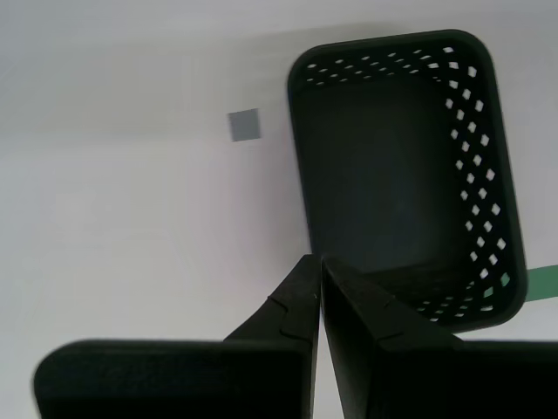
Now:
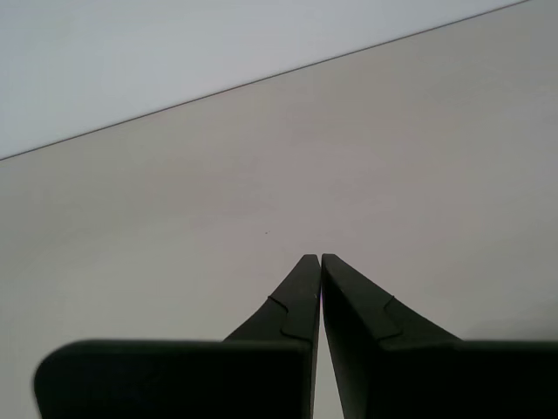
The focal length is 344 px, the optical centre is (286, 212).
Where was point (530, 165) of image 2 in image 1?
out of view
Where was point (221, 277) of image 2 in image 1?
[175, 52]
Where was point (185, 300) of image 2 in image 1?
[127, 72]
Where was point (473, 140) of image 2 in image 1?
out of view
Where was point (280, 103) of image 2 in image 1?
out of view
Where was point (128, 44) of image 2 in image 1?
out of view
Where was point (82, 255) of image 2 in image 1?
out of view
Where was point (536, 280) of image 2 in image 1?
[529, 125]
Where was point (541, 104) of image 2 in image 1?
out of view
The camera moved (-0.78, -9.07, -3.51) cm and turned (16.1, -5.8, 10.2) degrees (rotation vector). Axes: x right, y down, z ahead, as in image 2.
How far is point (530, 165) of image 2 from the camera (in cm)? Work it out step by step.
Same point in image 1: out of view, so can't triangulate
Estimated depth ≈ 33.4 cm
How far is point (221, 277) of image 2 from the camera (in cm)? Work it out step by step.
Same point in image 1: (175, 52)
Lens distortion: small
Corrected for the turn = (175, 52) rotated by (-16.1, 5.8, -10.2) degrees = (204, 177)
Disparity in y = 177 - 277 = -100 px
Pixels from centre = 177 - 212 = -35 px
Depth = (focal length · move down - pixels from centre · move ahead) / disparity = (344 · (-9.07) - (-35) · (-3.51)) / (-100) = (-3120.08 - 122.85) / (-100) = -3242.93 / (-100) = 32.4 cm
